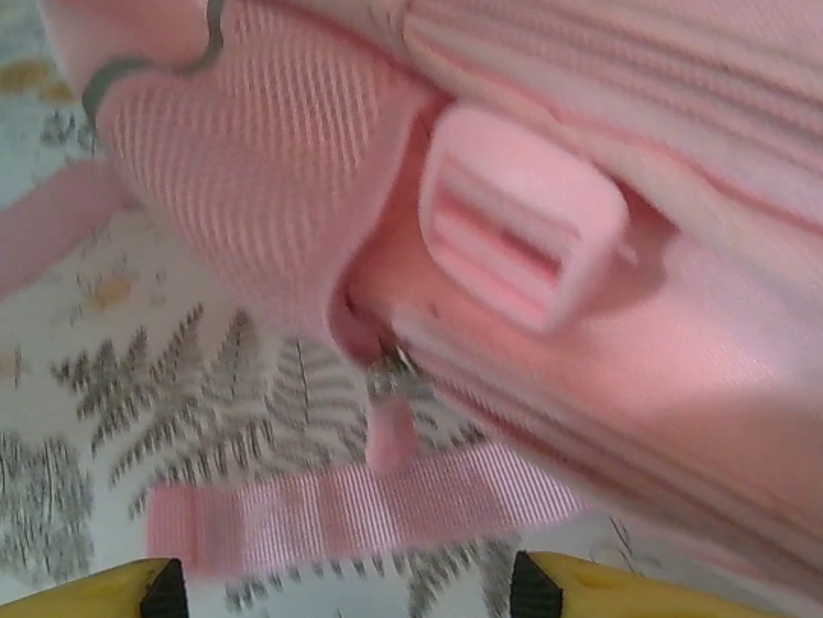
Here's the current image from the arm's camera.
Operator: A robot reported the loose strap located at (353, 510) as the less distant object compared with the buckle located at (520, 236). Was that report accurate?
[A] yes
[B] no
Robot: [B]
Operator: A list of the two items meant to run from left to right was accidentally written right to left. Which item heads that mistaken list, the buckle located at (520, 236) or the loose strap located at (353, 510)?
[A] the loose strap
[B] the buckle
Robot: [B]
Operator: If the loose strap located at (353, 510) rolls and bumps the buckle located at (520, 236), does the buckle located at (520, 236) get pushed right or left as the camera sees it?
[A] right
[B] left
Robot: [A]
